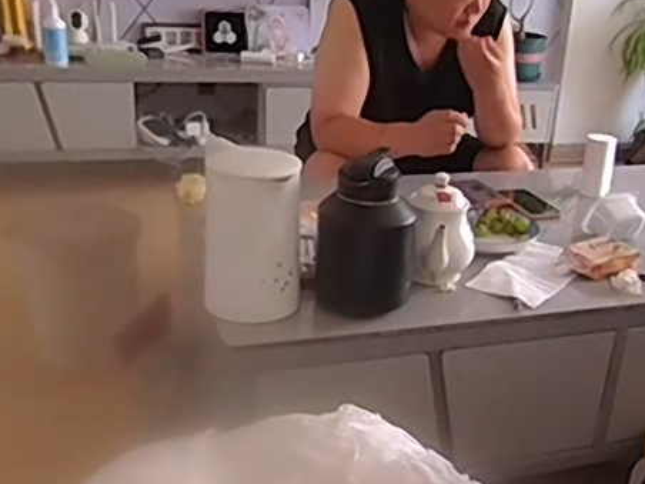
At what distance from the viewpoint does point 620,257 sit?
1390 mm

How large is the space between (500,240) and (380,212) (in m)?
0.385

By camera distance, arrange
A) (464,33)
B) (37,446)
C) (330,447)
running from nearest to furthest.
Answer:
(330,447)
(37,446)
(464,33)

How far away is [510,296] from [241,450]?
66.9 cm

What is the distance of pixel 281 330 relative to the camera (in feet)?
4.100

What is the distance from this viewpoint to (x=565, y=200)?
1857 millimetres

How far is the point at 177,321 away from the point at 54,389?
1.020ft

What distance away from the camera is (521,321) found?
1.284m

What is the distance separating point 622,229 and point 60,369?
1.189m

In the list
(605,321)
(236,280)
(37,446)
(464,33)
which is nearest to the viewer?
(236,280)

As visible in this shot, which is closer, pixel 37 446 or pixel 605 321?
pixel 605 321

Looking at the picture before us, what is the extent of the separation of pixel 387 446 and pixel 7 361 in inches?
48.51

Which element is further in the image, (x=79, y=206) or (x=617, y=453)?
(x=79, y=206)

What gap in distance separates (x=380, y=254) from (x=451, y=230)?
138 mm

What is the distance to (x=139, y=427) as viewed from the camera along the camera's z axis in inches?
63.60

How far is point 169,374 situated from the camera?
5.421 ft

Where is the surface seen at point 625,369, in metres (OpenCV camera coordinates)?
(0.539, 0.226, 1.425)

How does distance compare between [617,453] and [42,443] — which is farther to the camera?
[42,443]

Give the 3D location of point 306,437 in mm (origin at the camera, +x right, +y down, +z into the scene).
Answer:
(-15, 190, 805)

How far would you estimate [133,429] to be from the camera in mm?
1619

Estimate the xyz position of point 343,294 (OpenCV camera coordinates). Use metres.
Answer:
(0.033, 0.083, 1.298)

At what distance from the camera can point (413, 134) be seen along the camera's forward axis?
70.72 inches

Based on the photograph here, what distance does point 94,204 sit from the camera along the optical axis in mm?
1951
